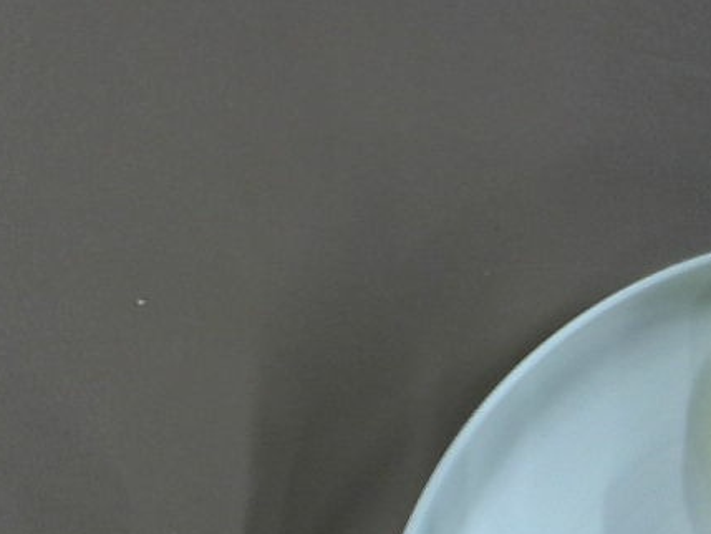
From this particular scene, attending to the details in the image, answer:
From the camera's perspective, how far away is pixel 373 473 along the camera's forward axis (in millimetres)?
175

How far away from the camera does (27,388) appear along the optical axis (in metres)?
0.163

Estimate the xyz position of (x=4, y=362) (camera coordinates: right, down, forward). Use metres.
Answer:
(-0.075, 0.020, 0.162)

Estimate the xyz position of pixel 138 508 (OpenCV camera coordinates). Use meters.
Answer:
(-0.047, 0.053, 0.168)

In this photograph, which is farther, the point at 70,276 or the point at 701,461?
the point at 701,461

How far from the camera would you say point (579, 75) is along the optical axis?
0.576 feet

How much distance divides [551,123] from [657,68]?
28mm

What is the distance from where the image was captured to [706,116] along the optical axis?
0.181 metres

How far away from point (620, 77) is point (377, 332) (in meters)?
0.081

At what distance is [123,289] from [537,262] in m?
0.093

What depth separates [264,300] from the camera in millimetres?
169

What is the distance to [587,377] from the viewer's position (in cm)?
17.5

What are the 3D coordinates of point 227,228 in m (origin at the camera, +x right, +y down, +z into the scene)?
(-0.028, -0.009, 0.167)

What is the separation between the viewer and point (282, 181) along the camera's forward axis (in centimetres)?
16.7

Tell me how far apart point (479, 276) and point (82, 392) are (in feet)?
0.299

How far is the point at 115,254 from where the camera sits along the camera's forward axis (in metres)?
0.163

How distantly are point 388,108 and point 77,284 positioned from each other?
0.078 metres

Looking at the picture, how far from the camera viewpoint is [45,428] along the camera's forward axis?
164 millimetres

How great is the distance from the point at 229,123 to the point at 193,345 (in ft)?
0.161
